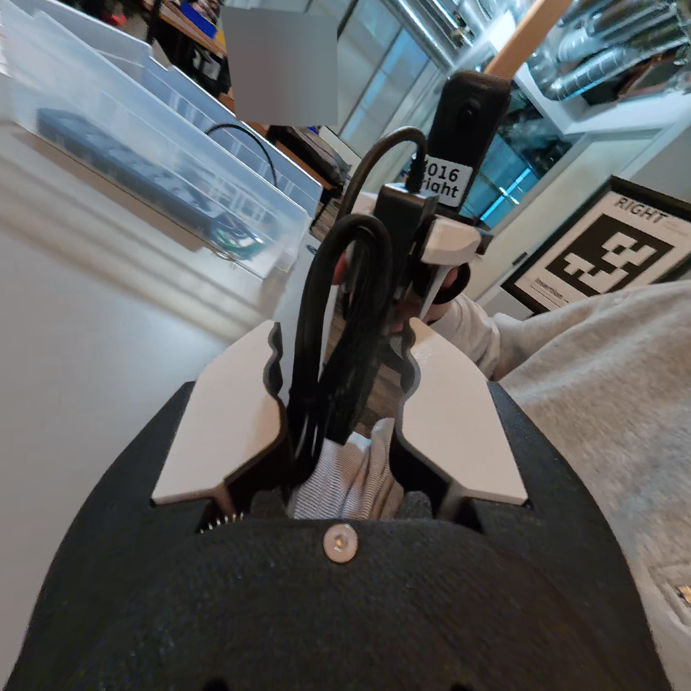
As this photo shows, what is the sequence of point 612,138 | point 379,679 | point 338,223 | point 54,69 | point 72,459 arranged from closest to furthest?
1. point 379,679
2. point 338,223
3. point 72,459
4. point 54,69
5. point 612,138

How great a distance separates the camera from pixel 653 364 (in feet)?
0.721

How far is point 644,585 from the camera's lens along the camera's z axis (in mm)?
164

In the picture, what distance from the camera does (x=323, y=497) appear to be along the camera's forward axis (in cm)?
28.9

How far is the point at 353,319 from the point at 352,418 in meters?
0.041

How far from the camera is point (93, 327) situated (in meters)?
0.189

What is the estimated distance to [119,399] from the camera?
6.67 inches

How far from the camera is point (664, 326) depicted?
0.234 m

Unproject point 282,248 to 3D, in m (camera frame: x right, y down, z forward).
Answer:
(-0.073, -0.112, 0.333)

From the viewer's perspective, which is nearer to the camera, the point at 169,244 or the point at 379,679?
the point at 379,679

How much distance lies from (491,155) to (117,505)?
5.886 metres

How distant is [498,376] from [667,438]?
0.609ft

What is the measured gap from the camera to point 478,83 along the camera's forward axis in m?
0.186

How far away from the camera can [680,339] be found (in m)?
0.219

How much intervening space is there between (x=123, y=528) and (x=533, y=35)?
317.9cm

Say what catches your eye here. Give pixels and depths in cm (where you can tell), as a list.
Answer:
- framed marker sign (605,254): 62.9 cm
- clear plastic box (149,179)
- hub (396,231)

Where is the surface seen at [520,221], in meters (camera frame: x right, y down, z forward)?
(1.989, -1.416, 3.301)

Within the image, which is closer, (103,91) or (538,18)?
(103,91)
